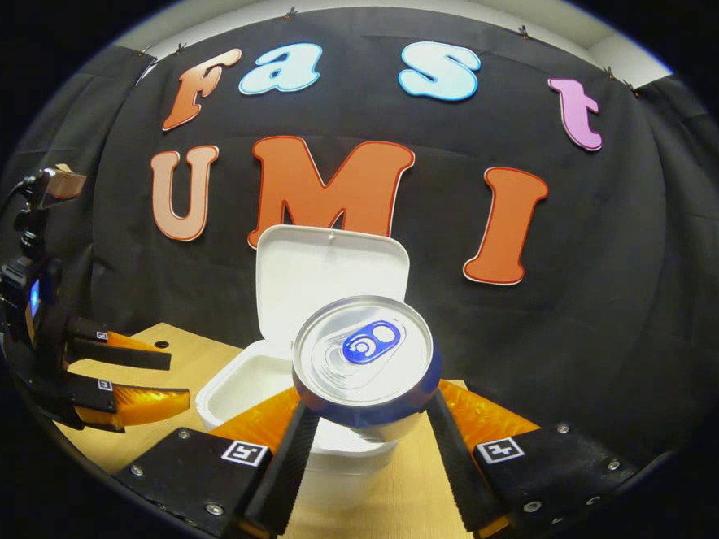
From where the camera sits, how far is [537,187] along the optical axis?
42.8 centimetres

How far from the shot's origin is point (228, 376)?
249 mm

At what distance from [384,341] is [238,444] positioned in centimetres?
7.5

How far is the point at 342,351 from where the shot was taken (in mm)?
101

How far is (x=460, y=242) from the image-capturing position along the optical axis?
49.7 cm

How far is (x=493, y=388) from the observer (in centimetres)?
60.8

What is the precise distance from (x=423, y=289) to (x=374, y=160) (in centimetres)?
31.6

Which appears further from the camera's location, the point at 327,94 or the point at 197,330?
the point at 197,330

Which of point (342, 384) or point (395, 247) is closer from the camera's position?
point (342, 384)

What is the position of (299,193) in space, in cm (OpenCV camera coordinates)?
(-12.4, -17.8, 50.7)

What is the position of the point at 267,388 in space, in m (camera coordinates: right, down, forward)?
(-0.138, 0.198, 0.331)

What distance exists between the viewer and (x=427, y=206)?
1.586 ft

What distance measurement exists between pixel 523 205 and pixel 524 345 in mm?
398

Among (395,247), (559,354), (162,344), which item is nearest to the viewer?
(395,247)

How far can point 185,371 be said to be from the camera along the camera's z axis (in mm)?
530

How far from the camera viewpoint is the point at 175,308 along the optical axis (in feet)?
2.259

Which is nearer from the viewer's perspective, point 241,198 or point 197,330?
point 241,198

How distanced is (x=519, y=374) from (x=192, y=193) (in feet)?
3.387

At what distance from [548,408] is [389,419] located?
2.401 ft

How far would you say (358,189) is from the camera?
0.487 m

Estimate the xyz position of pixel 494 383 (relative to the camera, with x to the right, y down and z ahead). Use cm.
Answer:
(38.5, 37.0, 60.6)

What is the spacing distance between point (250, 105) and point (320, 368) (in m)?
0.655

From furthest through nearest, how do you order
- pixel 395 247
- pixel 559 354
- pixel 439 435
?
pixel 559 354 > pixel 395 247 > pixel 439 435
